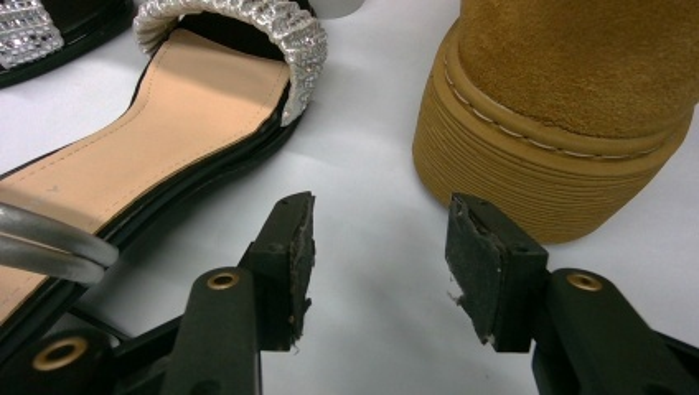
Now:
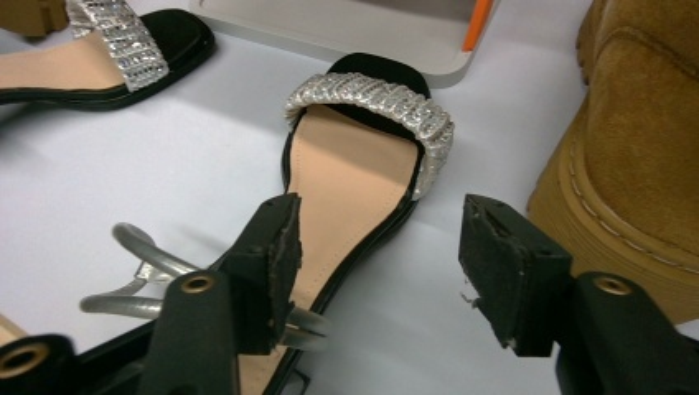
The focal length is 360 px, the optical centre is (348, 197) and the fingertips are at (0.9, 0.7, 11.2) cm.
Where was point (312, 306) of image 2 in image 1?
[100, 230]
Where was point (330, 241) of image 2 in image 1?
[156, 162]
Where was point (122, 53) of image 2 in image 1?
out of view
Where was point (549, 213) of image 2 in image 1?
[426, 117]
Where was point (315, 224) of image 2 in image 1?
[145, 147]
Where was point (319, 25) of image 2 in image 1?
out of view
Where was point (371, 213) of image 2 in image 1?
[222, 135]
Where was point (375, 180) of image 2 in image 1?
[236, 103]
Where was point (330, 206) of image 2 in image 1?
[173, 130]
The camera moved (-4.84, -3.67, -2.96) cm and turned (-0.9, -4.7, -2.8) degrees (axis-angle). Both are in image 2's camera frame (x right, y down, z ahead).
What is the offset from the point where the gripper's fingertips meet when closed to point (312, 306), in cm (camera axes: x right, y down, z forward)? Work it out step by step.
Match in image 1: (100, 230)
Lens distortion: small
With the camera's turn undone = (100, 230) rotated by (0.9, 4.7, 2.8) degrees = (140, 212)
Disparity in x = 140 - 312 = -172 px
Pixels from centre = 140 - 348 = -208 px
Depth = (focal length · move right - pixels from centre · move ahead) / disparity = (360 · (-4.84) - (-208) · (-2.96)) / (-172) = (-1742.4 - 615.68) / (-172) = -2358.08 / (-172) = 13.7 cm
Right of the camera = (x - centre x) · depth / focal length = (312 - 348) · 13.7 / 360 = -1.4 cm
Down from the camera = (y - centre y) · depth / focal length = (306 - 197) · 13.7 / 360 = 4.1 cm
Offset = (right, down, depth) - fingertips = (-1.4, 4.1, 13.7) - (0.9, 0.7, 11.2) = (-2.3, 3.4, 2.5) cm
Between the fingers? no
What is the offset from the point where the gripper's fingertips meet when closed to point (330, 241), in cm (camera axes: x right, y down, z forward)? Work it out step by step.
Match in image 1: (156, 162)
Lens distortion: small
With the camera's turn undone = (156, 162) rotated by (0.9, 4.7, 2.8) degrees = (194, 149)
Disparity in x = 194 - 330 = -136 px
Pixels from centre = 194 - 348 = -154 px
Depth = (focal length · move right - pixels from centre · move ahead) / disparity = (360 · (-4.84) - (-154) · (-2.96)) / (-136) = (-1742.4 - 455.84) / (-136) = -2198.24 / (-136) = 16.2 cm
Right of the camera = (x - centre x) · depth / focal length = (330 - 348) · 16.2 / 360 = -0.8 cm
Down from the camera = (y - centre y) · depth / focal length = (241 - 197) · 16.2 / 360 = 2.0 cm
Offset = (right, down, depth) - fingertips = (-0.8, 2.0, 16.2) - (0.9, 0.7, 11.2) = (-1.7, 1.3, 5.0) cm
Between the fingers? no
